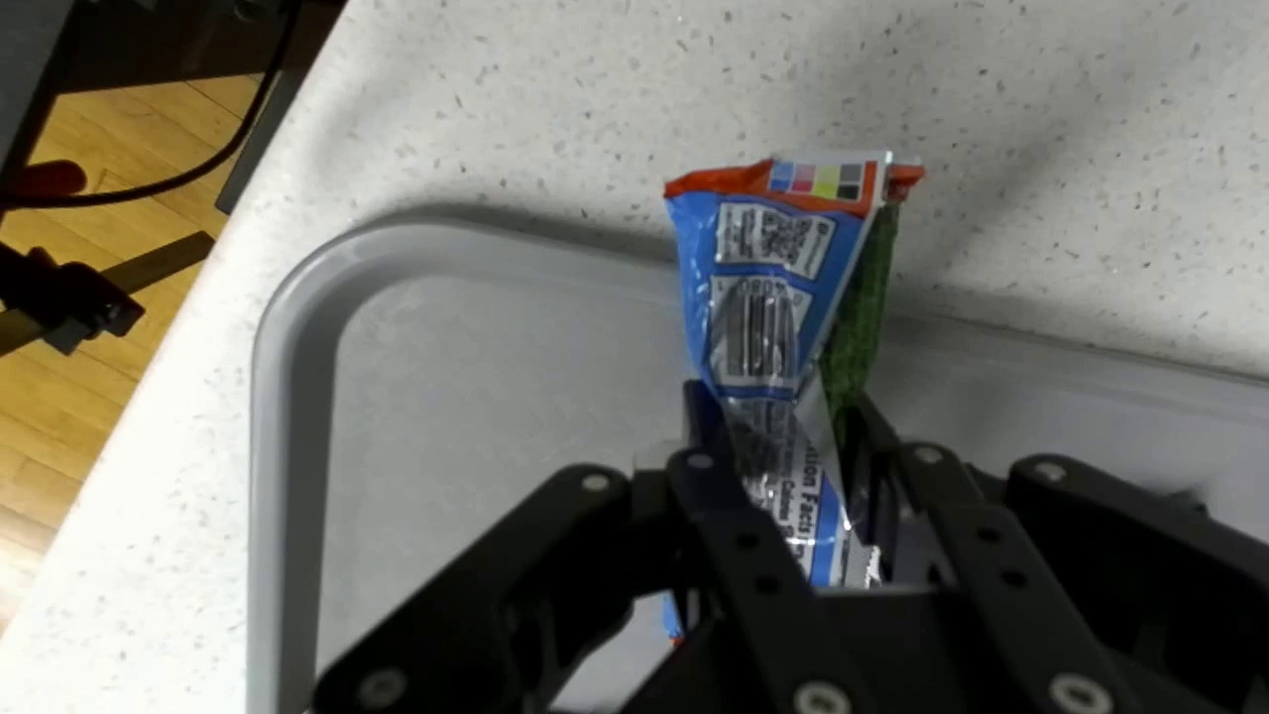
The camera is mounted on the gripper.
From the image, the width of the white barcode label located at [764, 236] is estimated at 1 cm.
